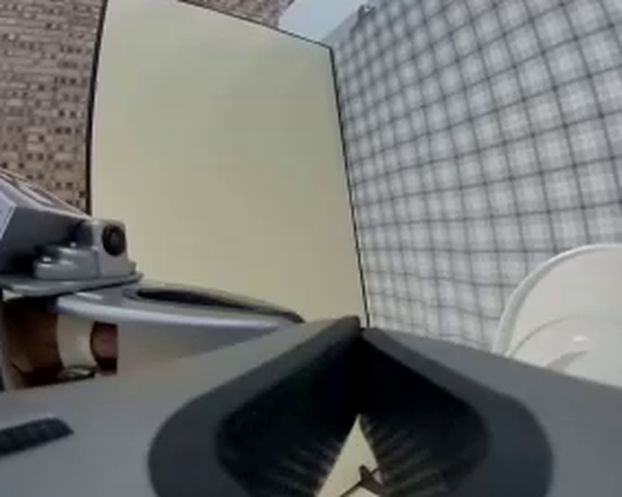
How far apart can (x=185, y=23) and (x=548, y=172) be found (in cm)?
108.8

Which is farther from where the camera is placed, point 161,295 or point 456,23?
point 456,23

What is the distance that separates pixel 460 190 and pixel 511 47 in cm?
36.6

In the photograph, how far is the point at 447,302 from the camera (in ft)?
2.918

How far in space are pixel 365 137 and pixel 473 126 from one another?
1.519 ft

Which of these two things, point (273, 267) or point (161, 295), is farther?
point (273, 267)

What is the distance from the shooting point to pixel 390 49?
88.9 centimetres

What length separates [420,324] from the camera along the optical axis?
1011 mm

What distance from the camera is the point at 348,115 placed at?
3.824 ft

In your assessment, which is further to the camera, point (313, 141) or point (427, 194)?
point (313, 141)

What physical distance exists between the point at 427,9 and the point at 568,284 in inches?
30.76

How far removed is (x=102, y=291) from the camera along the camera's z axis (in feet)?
0.507

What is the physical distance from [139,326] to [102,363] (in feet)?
0.119

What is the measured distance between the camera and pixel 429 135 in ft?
2.715

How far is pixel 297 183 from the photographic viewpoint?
112.3 centimetres

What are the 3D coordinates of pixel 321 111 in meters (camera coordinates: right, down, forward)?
(0.035, -0.511, 1.169)

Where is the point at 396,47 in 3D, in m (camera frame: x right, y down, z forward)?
(0.257, -0.606, 0.860)

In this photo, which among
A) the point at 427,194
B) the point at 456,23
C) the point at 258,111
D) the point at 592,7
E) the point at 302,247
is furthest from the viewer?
the point at 302,247

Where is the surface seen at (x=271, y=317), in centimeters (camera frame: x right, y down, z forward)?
(-1.5, 2.7, 13.4)

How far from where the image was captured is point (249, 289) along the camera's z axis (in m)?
1.039

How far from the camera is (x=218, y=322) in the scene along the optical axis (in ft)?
0.415

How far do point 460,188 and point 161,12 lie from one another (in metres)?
1.017

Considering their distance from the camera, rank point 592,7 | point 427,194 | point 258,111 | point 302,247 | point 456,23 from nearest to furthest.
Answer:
point 592,7 < point 456,23 < point 427,194 < point 258,111 < point 302,247
